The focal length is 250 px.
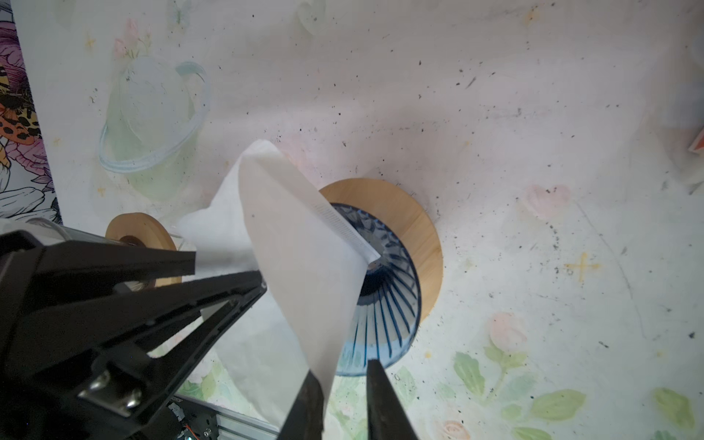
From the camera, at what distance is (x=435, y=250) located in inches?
6.55

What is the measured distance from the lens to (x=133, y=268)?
10.8 cm

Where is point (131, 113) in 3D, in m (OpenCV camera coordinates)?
(-0.334, -0.176, 0.385)

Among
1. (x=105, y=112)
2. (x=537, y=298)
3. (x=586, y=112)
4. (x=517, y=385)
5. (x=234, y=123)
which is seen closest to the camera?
(x=586, y=112)

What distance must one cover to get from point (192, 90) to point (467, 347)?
1.529ft

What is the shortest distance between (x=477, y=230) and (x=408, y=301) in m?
0.159

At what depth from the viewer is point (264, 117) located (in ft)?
1.016

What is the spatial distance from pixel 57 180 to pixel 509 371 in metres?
0.814

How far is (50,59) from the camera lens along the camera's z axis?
16.76 inches

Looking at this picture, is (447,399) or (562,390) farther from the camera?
(447,399)

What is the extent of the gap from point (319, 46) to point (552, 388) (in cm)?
42.2

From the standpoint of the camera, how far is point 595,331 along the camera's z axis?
0.768ft

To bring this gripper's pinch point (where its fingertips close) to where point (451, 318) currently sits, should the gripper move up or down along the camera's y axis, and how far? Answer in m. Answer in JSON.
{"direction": "down", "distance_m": 0.040}

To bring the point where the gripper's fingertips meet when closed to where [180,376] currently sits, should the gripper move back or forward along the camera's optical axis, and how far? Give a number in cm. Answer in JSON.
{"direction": "forward", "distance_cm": 2.1}

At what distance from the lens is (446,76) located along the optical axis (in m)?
0.237

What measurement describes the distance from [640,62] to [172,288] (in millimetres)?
347

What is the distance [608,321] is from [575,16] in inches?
9.82

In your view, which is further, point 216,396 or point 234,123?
point 216,396

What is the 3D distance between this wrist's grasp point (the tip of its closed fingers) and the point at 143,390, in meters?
0.088

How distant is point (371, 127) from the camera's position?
26.9cm

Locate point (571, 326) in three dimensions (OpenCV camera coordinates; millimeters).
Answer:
(221, 85, 240)

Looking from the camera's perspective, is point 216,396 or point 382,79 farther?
point 216,396

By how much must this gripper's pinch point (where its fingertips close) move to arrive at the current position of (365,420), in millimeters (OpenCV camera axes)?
(30, 193, 248)

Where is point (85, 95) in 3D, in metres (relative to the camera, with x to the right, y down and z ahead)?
(-0.435, -0.217, 0.414)

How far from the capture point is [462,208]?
0.254 metres

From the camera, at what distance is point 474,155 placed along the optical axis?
241 millimetres

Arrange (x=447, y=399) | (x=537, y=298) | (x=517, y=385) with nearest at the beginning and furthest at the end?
(x=537, y=298) → (x=517, y=385) → (x=447, y=399)
